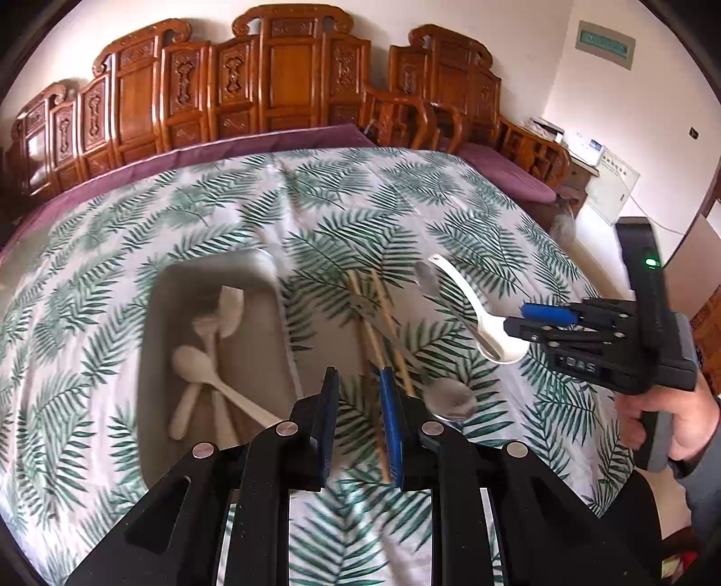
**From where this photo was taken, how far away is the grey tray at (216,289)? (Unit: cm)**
25.1 centimeters

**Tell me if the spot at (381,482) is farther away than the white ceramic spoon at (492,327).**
Nope

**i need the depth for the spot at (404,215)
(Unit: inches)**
16.1 inches

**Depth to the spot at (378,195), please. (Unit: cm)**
44.4 centimeters

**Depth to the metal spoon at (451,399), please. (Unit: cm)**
22.7 centimeters

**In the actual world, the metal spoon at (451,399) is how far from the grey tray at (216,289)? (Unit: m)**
0.246 meters

